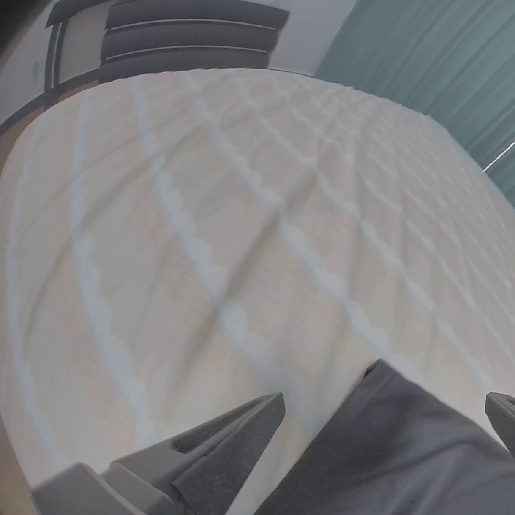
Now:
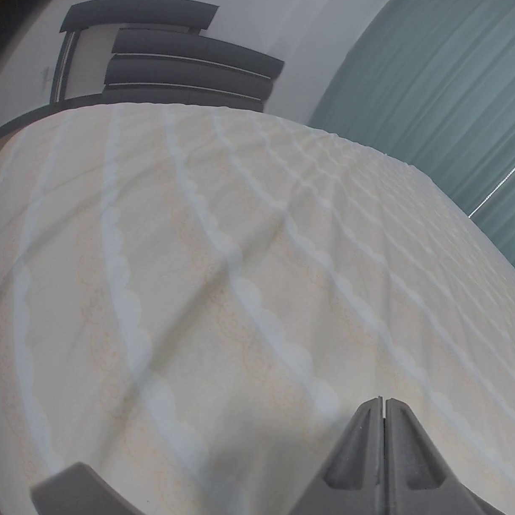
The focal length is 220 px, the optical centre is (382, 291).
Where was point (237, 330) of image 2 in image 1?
[290, 264]
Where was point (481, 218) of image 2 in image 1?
[498, 171]
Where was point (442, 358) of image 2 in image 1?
[449, 295]
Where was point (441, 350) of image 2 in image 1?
[448, 289]
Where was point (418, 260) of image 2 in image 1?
[431, 211]
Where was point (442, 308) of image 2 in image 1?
[452, 254]
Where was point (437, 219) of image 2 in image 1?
[451, 172]
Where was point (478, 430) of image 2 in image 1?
[476, 357]
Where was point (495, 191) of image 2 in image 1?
[512, 146]
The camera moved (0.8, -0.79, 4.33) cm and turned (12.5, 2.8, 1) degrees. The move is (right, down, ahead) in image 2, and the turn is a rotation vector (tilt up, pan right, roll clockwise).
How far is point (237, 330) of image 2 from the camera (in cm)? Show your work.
Match in image 1: (290, 264)
Lens distortion: too large to triangulate
Depth by eye ≈ 11.9 cm
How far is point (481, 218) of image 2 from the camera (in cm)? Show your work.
Match in image 1: (498, 171)
Lens distortion: too large to triangulate
Depth by eye ≈ 128.8 cm
